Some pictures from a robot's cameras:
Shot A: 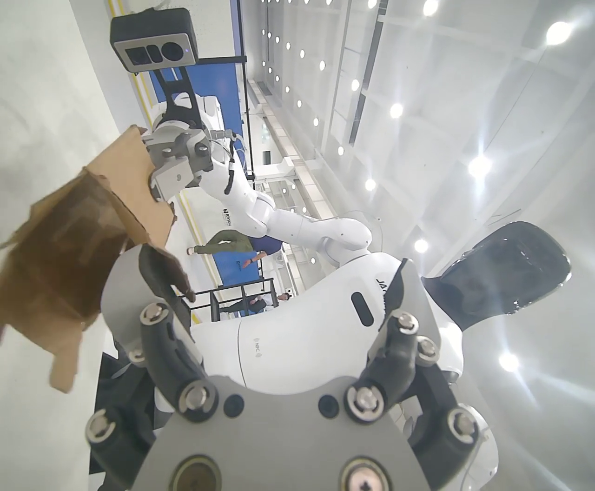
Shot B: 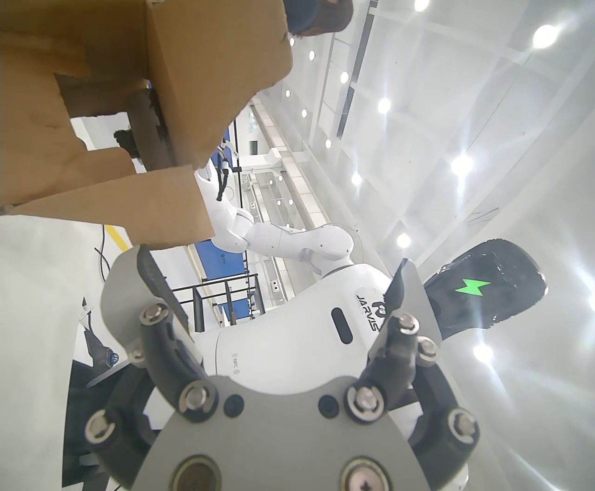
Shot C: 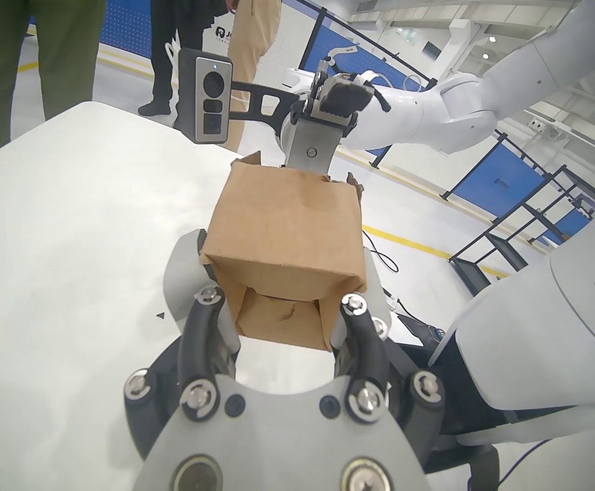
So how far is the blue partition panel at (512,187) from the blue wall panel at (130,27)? Roughly 5.69 meters.
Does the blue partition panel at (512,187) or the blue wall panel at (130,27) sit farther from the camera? The blue partition panel.
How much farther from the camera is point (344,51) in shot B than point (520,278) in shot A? 4.07 meters.
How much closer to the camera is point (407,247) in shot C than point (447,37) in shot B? 0.92 meters.
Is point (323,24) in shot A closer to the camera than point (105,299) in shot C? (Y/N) N.
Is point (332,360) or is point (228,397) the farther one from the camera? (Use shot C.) Point (332,360).
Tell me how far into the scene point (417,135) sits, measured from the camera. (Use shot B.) Roughly 3.74 meters.
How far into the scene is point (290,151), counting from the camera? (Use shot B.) Roughly 6.75 meters.
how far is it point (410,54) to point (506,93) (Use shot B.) Roughly 1.59 meters.
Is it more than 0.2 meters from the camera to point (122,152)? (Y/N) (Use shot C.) Y.
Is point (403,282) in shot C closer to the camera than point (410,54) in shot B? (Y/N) Y.
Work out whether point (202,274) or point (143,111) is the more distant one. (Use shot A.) Point (202,274).
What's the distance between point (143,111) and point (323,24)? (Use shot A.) Roughly 4.98 meters.
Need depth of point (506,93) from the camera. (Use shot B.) Roughly 2.69 meters.
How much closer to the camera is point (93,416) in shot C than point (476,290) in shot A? 0.29 meters.
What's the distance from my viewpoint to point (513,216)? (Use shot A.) Roughly 3.18 meters.
